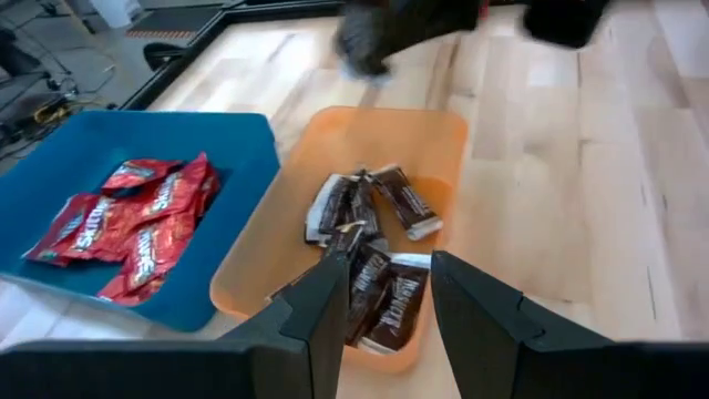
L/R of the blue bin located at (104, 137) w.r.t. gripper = Left
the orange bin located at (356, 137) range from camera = 316 millimeters
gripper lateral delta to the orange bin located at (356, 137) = Left 12 millimeters
